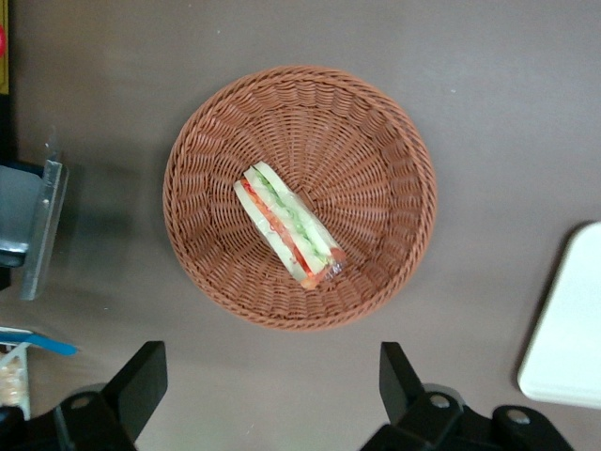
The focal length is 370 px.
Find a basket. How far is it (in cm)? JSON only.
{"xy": [192, 169], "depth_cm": 39.8}
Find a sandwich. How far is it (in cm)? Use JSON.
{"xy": [289, 226], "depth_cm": 35.4}
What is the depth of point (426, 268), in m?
0.47
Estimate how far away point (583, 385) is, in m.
0.52
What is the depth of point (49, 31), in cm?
39.1
